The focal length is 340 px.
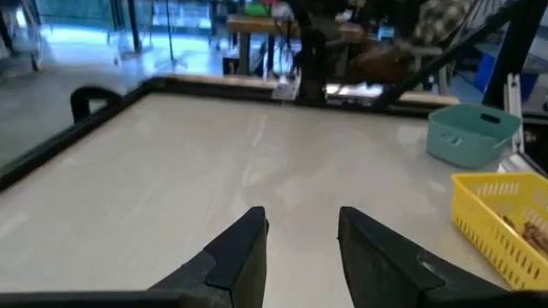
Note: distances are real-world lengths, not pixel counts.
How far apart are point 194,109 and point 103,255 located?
426 millimetres

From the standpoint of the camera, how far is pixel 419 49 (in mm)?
1901

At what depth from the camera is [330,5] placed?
52.5 cm

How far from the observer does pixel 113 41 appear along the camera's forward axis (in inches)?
152.89

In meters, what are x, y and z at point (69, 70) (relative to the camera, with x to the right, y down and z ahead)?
(-2.077, -0.847, 3.417)

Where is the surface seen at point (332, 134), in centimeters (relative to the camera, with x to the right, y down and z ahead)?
(10.7, -3.6, 62.2)

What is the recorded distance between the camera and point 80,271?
11.80 inches

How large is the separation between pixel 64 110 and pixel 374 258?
2.923 m

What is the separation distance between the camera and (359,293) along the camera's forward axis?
87mm

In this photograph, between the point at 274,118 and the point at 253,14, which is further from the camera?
the point at 253,14

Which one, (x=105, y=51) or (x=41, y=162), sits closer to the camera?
(x=41, y=162)

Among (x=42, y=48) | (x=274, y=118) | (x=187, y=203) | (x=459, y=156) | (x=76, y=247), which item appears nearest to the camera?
(x=76, y=247)

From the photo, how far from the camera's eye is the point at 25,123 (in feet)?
7.376

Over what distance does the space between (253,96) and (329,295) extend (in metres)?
0.532

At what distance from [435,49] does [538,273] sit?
186.8 centimetres

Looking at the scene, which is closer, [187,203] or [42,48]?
[187,203]

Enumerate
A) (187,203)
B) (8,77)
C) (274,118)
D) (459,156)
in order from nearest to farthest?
(187,203) < (459,156) < (274,118) < (8,77)

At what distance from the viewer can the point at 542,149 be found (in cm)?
68.3

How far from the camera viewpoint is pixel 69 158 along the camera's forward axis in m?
0.490

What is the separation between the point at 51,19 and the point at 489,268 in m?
4.718

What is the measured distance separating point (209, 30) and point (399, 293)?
13.261 feet

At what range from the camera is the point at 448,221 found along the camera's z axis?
0.398m

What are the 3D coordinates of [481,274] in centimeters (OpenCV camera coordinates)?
(20.2, 11.7, 32.4)
